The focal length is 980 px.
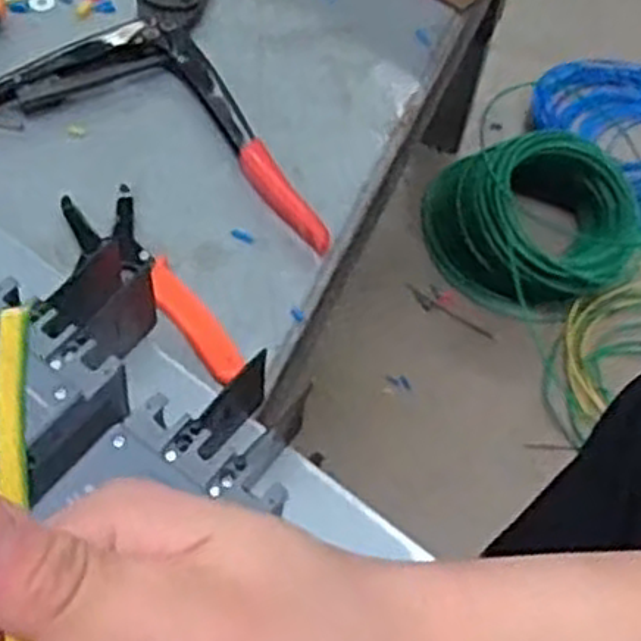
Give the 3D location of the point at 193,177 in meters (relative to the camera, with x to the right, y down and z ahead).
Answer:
(-0.080, -0.090, 0.609)

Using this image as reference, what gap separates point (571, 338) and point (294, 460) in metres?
0.641

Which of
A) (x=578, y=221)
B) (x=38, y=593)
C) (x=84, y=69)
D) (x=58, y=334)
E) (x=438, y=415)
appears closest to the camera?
(x=38, y=593)

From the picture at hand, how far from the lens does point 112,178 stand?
1.968 feet

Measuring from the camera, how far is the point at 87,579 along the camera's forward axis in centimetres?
22.0

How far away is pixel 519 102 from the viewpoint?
49.57 inches

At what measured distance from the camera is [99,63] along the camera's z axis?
643mm

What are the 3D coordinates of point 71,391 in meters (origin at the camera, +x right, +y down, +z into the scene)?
(-0.108, 0.031, 0.430)

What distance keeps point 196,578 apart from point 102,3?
0.561 m

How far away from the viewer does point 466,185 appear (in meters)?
1.110

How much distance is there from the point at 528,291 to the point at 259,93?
0.477 metres

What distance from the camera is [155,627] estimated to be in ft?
0.713

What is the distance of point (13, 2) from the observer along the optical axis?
691 mm

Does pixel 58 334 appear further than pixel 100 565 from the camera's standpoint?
Yes

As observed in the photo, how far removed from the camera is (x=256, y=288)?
1.855ft

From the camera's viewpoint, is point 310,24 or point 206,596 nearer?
point 206,596

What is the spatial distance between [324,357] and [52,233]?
0.517m

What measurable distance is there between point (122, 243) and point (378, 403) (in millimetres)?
521

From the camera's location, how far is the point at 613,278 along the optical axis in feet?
3.587

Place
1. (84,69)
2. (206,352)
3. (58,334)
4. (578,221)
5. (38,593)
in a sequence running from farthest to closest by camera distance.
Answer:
(578,221) > (84,69) > (206,352) > (58,334) > (38,593)

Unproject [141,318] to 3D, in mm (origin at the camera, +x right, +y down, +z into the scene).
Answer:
(-91, -1, 502)

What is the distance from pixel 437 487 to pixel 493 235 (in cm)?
27.8

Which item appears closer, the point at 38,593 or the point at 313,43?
the point at 38,593
